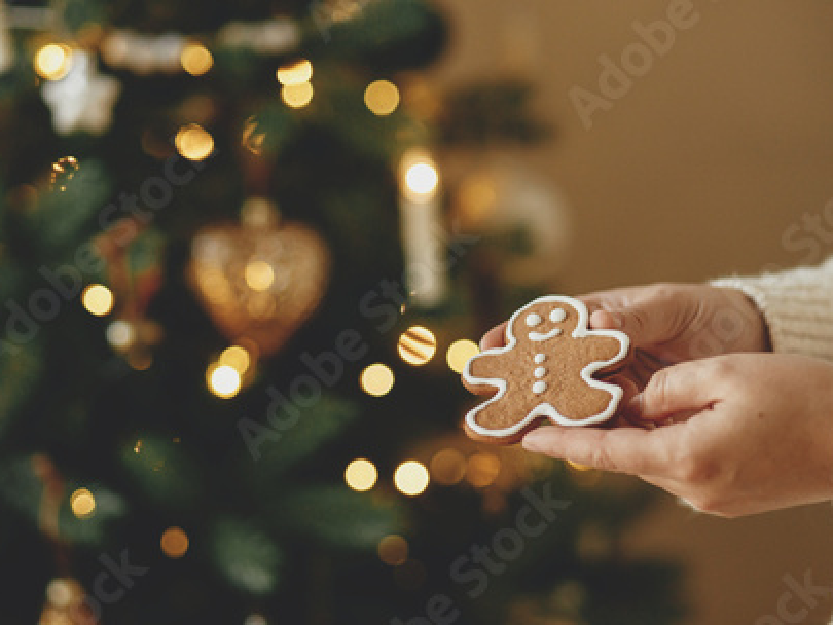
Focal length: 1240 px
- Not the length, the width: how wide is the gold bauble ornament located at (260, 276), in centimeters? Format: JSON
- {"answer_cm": 8.9}
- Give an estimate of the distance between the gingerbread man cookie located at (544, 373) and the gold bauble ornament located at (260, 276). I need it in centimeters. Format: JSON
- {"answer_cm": 23.0}
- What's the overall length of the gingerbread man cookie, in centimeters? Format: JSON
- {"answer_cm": 8.8}
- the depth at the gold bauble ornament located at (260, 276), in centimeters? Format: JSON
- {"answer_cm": 77.1}
